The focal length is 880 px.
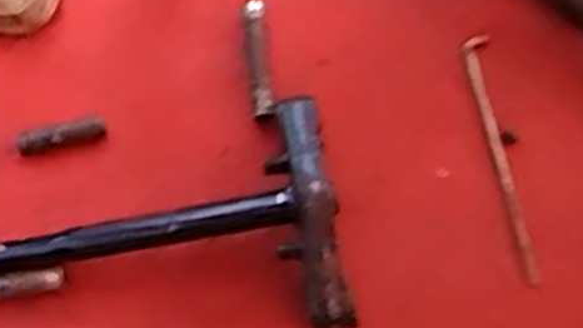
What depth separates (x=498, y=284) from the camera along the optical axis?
79.3 centimetres

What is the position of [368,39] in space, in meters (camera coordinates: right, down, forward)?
(0.073, -0.118, 0.831)

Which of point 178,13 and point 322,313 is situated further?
point 178,13

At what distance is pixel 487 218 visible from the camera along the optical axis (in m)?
0.796

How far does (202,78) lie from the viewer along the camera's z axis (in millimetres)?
821

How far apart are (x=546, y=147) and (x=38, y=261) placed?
46.2 centimetres

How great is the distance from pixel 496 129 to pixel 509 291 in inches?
5.81

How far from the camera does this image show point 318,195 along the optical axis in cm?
71.7

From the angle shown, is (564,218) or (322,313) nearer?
(322,313)

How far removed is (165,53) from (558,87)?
373 mm

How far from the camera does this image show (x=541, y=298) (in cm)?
78.8

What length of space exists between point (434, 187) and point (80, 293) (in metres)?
0.332

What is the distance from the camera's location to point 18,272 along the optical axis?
0.730 meters

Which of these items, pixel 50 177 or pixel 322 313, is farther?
pixel 50 177

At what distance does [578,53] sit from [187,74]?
0.371 metres

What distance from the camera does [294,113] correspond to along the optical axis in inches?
30.48

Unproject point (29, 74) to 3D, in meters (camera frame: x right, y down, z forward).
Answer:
(-0.250, -0.085, 0.829)

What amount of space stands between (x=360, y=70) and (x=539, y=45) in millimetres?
173

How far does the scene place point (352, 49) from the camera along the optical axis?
2.705 ft

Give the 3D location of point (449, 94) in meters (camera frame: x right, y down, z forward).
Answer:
(0.149, -0.065, 0.823)

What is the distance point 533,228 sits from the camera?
79.7 cm
